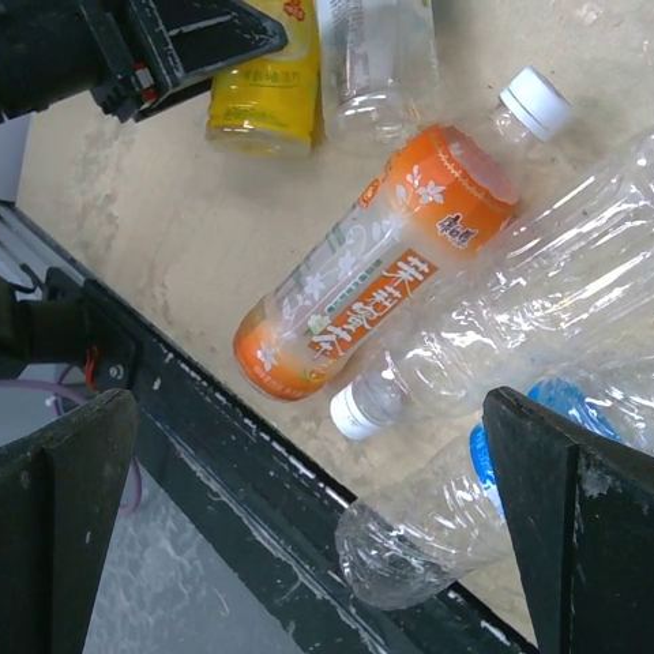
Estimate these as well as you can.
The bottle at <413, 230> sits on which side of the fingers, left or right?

Right.

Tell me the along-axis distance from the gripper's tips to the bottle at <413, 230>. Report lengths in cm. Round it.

13 cm.

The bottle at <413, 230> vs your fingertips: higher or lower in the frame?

Higher.

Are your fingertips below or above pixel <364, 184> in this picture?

Below.

